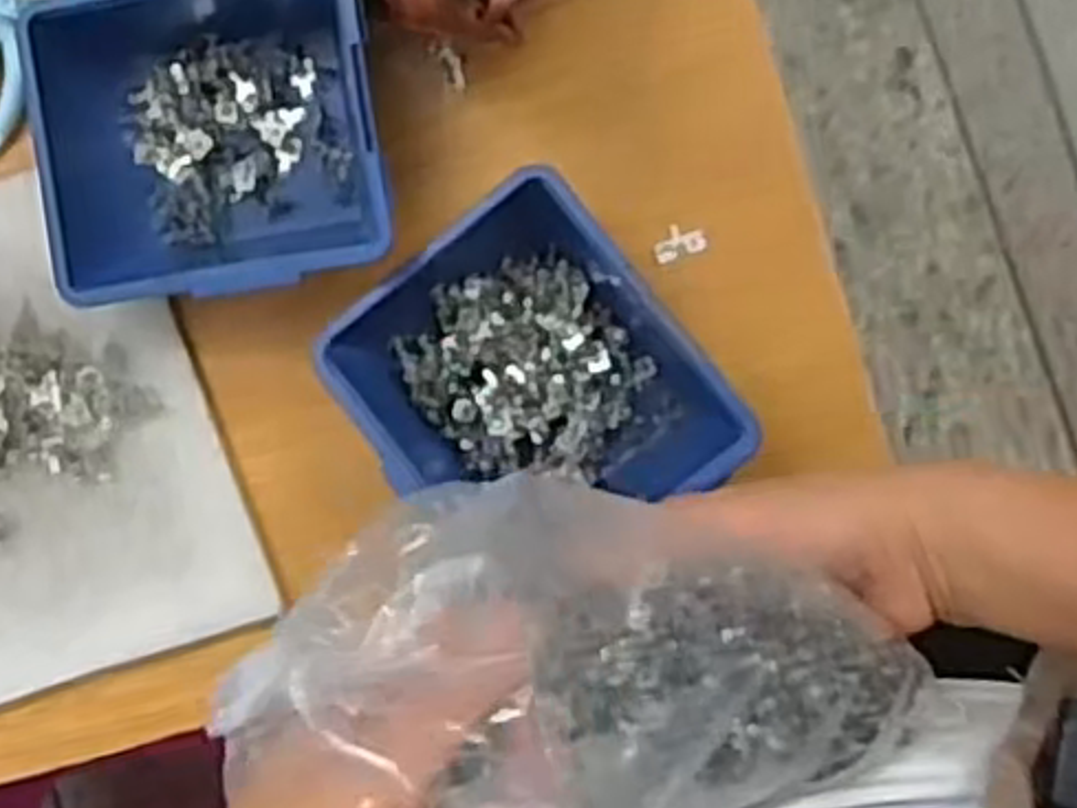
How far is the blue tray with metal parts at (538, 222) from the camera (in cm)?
54.9
